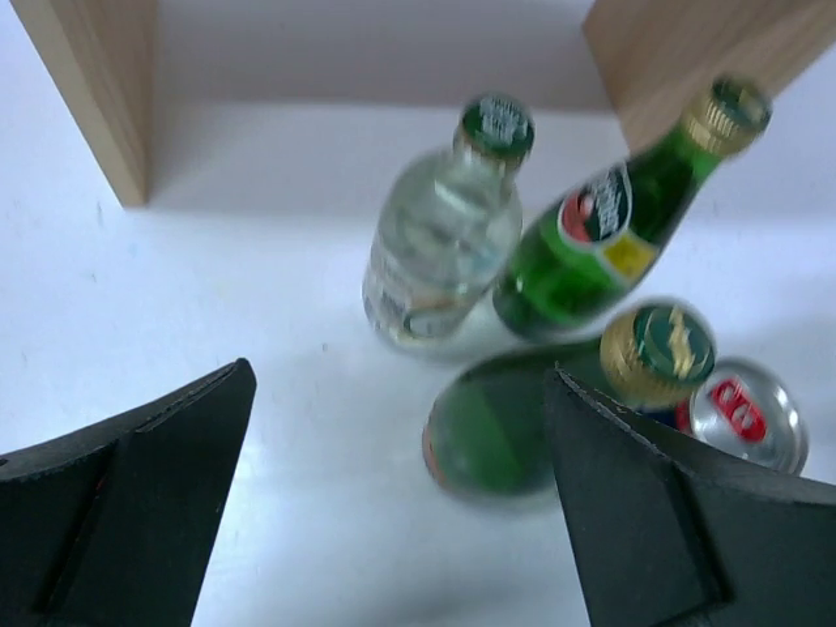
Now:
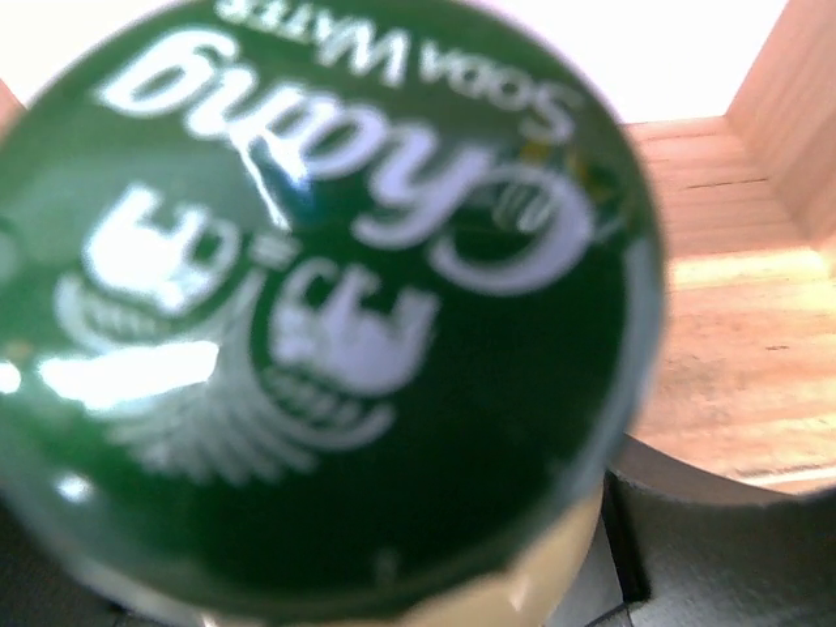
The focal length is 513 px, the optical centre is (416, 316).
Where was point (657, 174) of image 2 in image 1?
out of view
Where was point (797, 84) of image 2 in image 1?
out of view
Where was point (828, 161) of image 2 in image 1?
out of view
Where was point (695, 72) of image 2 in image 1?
out of view
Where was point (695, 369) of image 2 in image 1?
out of view
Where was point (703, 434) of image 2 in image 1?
out of view
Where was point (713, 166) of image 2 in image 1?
out of view
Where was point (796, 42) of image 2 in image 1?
out of view
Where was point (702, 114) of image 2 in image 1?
out of view
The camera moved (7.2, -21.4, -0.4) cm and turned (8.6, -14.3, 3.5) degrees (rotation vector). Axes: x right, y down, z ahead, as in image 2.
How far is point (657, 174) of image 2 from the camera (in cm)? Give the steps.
Match in image 1: out of view, so can't triangulate
Depth ≈ 26.8 cm
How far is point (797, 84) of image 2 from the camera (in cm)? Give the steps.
Match in image 1: out of view, so can't triangulate
Depth ≈ 24.0 cm
